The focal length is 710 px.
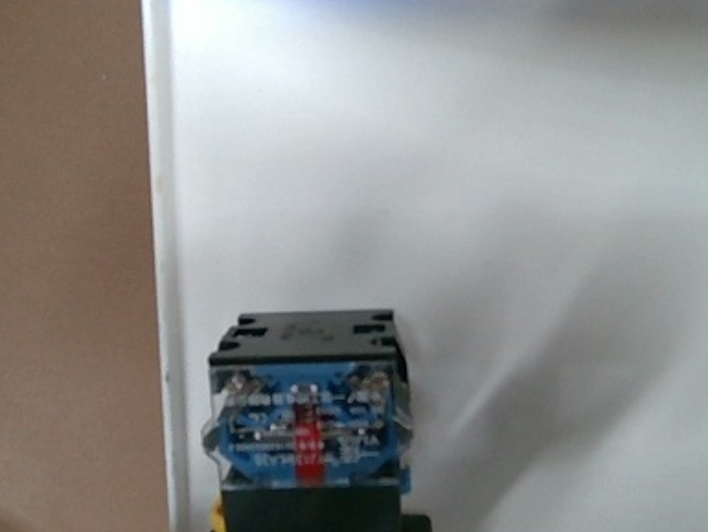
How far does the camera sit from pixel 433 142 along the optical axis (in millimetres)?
146

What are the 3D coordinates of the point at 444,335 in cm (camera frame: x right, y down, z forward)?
(2.1, 1.6, 16.3)

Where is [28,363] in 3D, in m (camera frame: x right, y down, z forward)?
(-0.176, 0.053, 0.389)

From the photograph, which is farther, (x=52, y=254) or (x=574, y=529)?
(x=52, y=254)

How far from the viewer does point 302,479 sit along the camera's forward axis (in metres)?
0.127

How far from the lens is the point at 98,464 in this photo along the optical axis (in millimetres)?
405

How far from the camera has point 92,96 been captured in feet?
1.144

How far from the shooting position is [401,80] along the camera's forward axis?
140 mm

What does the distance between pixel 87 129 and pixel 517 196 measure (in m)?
0.264

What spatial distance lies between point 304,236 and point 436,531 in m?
0.088

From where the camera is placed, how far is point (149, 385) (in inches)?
15.35

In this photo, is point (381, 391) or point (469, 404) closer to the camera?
point (381, 391)

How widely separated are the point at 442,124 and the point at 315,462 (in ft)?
0.233

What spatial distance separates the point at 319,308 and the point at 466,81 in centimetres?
5.5

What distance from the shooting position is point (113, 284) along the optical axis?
0.375m

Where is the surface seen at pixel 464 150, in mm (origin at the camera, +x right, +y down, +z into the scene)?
(23, -24, 148)

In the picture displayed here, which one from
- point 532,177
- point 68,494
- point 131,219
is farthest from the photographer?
point 68,494

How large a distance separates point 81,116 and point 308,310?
251mm

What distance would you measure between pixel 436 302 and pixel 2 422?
0.332 m

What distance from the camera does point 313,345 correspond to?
0.129 meters

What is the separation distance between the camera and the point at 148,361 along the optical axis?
38.6cm

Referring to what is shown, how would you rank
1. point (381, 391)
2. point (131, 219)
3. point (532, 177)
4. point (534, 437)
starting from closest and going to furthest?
point (381, 391) → point (532, 177) → point (534, 437) → point (131, 219)

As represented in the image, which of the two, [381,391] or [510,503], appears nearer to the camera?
[381,391]
